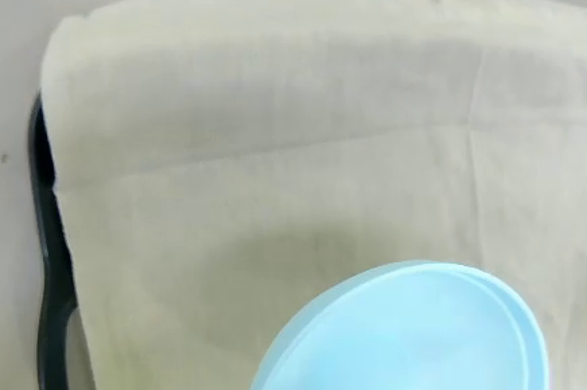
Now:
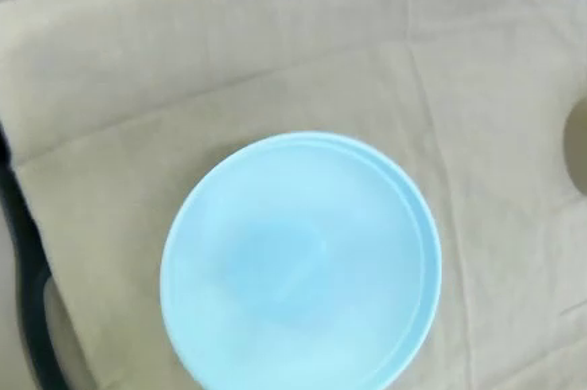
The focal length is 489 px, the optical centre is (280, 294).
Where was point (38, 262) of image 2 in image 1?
[66, 294]
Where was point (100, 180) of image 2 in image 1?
[141, 222]
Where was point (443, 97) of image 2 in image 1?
[493, 189]
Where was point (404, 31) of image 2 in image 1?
[466, 117]
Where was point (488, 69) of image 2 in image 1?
[540, 165]
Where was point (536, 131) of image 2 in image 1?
[576, 233]
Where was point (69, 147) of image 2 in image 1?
[115, 182]
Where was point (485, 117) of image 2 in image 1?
[530, 214]
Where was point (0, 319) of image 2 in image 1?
[16, 338]
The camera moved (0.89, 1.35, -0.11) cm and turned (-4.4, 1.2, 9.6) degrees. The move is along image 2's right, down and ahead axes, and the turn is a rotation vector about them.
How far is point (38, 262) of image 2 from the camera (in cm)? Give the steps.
Same point in image 1: (66, 294)
Lens distortion: too large to triangulate
Depth ≈ 18.4 cm
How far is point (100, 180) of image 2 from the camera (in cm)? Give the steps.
Same point in image 1: (141, 222)
Lens distortion: too large to triangulate
Depth ≈ 19.2 cm
